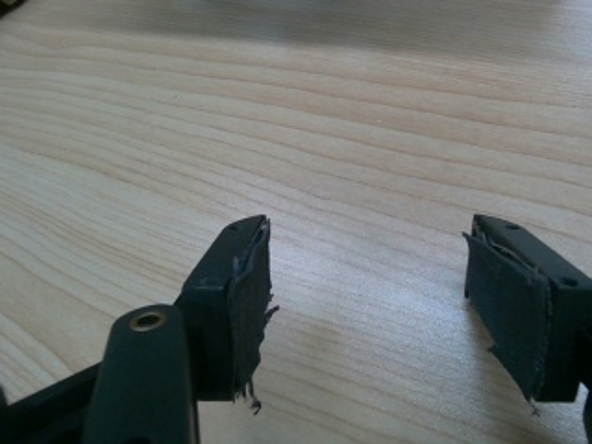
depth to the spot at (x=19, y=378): 14.6cm
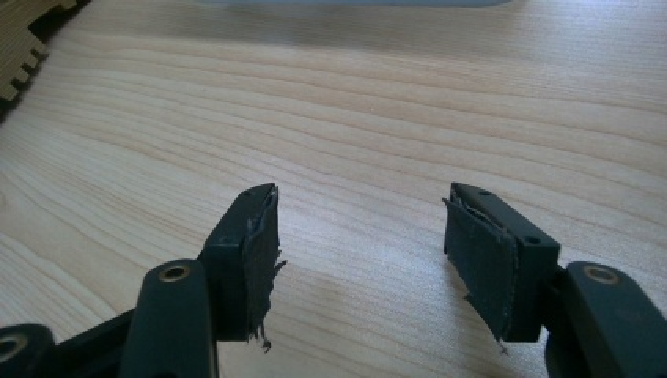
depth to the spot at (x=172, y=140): 18.3cm
